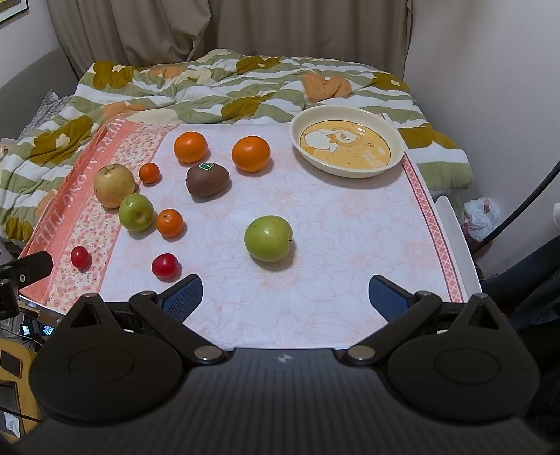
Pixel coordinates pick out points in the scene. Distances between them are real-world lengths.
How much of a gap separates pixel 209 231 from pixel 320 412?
318 millimetres

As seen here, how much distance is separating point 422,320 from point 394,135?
1.428ft

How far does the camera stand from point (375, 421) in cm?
3.4

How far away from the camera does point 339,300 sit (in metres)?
0.28

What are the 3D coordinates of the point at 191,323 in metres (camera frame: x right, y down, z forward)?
(-0.101, 0.119, 0.259)

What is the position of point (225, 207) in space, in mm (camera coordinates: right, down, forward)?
(-81, -11, 363)

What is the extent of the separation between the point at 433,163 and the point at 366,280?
460 mm

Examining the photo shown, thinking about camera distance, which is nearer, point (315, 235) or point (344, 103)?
point (315, 235)

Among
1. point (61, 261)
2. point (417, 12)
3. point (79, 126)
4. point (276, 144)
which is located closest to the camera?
point (61, 261)

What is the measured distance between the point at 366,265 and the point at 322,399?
0.28 m

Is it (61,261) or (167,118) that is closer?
(61,261)

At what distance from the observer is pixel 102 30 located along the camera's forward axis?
98.2 cm

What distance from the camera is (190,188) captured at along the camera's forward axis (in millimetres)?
356

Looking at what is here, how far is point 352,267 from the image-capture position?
30.5cm

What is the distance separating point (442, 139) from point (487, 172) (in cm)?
29.5

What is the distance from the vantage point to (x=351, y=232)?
0.34 meters

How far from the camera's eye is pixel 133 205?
0.31 m

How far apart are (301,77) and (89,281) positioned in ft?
3.24

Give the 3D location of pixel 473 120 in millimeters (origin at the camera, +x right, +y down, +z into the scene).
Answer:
(712, -356, 745)

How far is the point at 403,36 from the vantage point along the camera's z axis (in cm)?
107.6

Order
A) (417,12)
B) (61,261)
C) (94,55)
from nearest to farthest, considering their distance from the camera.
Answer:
1. (61,261)
2. (417,12)
3. (94,55)

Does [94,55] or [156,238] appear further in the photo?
[94,55]

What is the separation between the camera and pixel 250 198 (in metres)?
0.37
